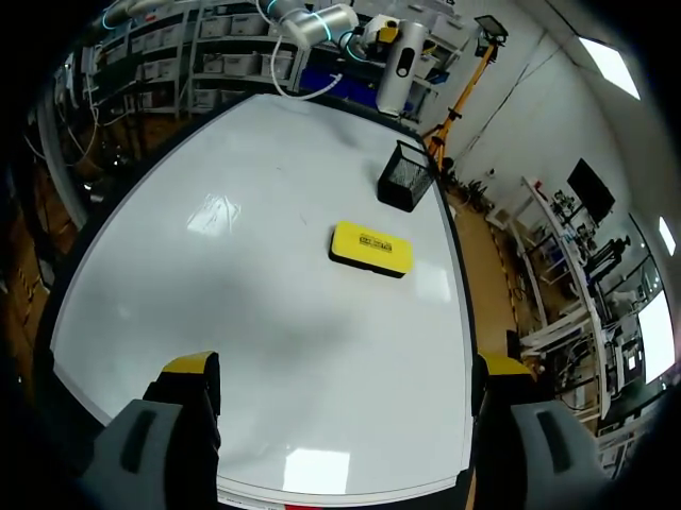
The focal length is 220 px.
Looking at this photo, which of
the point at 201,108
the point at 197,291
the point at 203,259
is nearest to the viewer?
the point at 197,291

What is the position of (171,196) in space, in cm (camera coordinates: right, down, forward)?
(-26.5, -9.8, 25.5)

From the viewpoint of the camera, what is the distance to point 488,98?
1.580 metres

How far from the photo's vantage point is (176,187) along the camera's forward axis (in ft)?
0.873

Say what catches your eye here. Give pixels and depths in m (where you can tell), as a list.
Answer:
- eraser [369,247]: 0.286 m
- mesh holder [403,176]

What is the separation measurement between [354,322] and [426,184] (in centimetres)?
25.2

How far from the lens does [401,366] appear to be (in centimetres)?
23.4

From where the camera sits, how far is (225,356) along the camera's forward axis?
0.182 m

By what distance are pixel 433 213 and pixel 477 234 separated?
1.962m

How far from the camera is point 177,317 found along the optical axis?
18.2cm

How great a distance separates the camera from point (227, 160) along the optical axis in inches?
13.02

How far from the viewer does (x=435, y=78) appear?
4.203 feet

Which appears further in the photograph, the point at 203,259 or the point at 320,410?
the point at 203,259

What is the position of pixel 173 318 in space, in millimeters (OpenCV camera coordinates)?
(-181, 61, 179)

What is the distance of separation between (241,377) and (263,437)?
0.063m

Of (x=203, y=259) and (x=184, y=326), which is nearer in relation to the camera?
(x=184, y=326)

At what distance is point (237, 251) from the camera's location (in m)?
0.249

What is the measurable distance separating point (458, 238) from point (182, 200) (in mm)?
492
